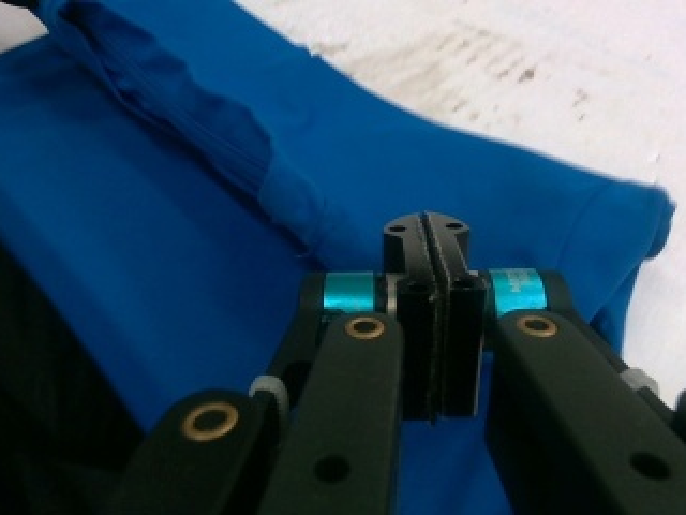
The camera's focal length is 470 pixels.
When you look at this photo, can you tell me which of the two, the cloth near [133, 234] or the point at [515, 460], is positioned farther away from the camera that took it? cloth near [133, 234]
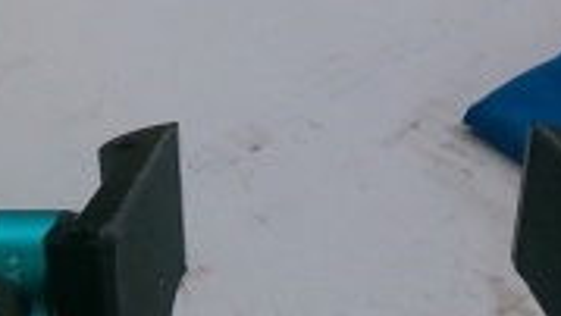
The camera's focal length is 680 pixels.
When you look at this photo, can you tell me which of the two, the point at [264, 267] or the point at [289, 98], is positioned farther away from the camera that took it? point at [289, 98]
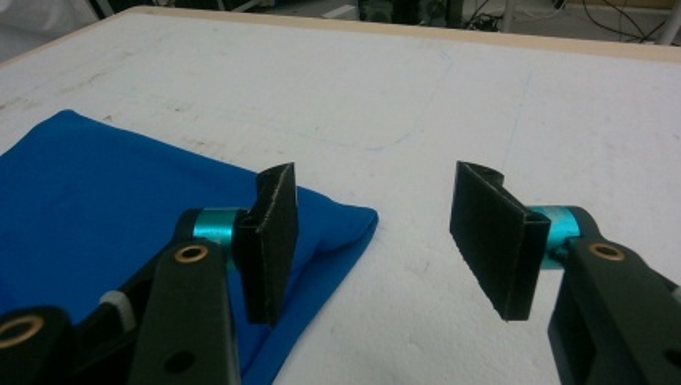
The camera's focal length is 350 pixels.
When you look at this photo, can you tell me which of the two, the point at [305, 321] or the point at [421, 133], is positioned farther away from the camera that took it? point at [421, 133]
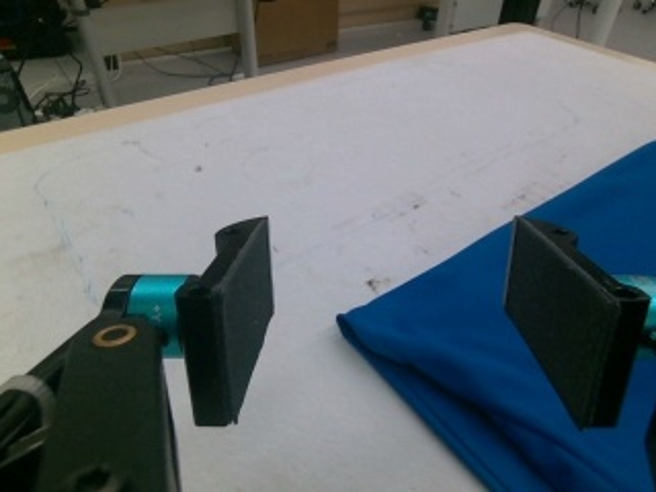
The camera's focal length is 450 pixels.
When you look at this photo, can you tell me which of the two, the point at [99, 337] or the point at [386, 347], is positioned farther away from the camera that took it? point at [386, 347]
